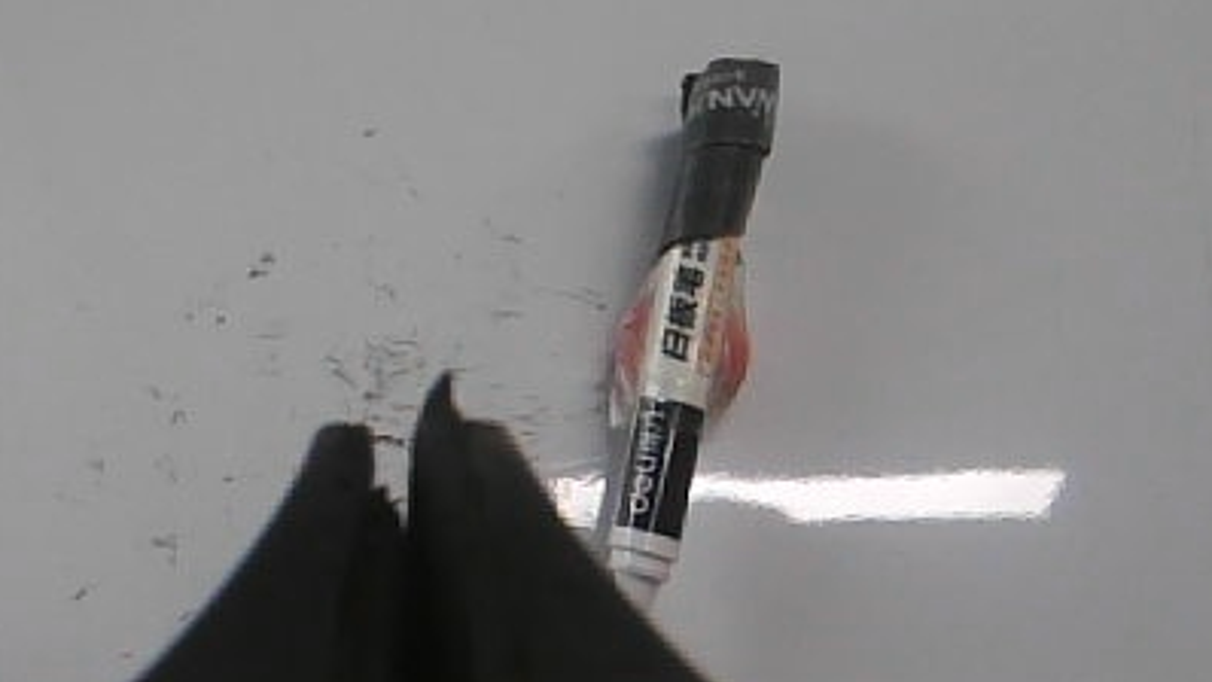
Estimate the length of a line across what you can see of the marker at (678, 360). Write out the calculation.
True size ≈ 11.5 cm
Endpoints: (652, 589), (713, 63)
Size in the image = sqrt((713 - 652)^2 + (589 - 63)^2) = 530 px
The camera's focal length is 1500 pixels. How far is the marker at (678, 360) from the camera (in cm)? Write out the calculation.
Depth = focal length * true size / size in the image = 1500 * 11.5 / 530 = 32.5 cm
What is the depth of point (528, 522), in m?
0.095
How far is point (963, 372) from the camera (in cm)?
34.0
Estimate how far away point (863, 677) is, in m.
0.323
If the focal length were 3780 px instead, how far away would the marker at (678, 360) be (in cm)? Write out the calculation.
Depth = focal length * true size / size in the image = 3780 * 11.5 / 530 = 82.0 cm
